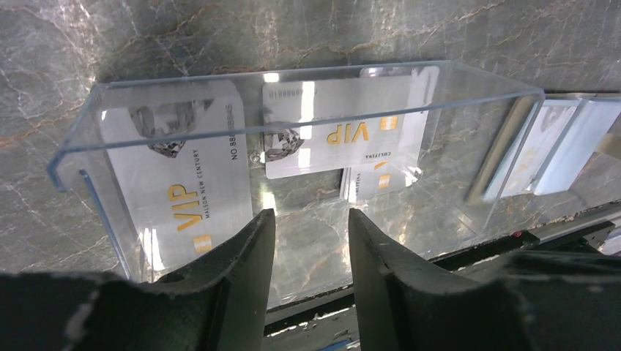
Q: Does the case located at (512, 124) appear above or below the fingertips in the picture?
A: above
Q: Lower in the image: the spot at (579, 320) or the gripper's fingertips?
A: the spot at (579, 320)
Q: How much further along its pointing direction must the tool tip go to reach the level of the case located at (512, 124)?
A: 0.103m
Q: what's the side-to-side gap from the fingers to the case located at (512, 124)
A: right: 0.154m
